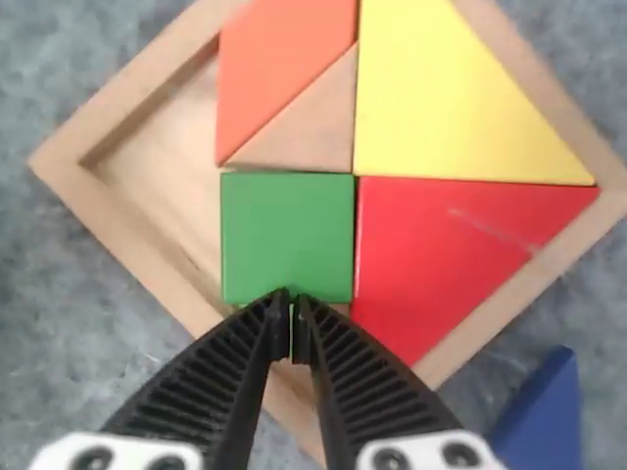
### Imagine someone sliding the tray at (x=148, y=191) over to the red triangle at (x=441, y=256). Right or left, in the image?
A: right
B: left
A

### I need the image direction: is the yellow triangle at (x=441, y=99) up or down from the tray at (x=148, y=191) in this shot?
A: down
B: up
B

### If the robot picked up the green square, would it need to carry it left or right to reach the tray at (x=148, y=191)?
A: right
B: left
B

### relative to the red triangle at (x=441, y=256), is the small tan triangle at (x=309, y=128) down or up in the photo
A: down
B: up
B

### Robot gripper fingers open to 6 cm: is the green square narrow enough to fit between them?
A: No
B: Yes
B

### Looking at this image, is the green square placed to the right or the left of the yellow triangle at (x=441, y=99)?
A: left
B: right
A

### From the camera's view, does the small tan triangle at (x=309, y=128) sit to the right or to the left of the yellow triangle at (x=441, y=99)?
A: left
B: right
A

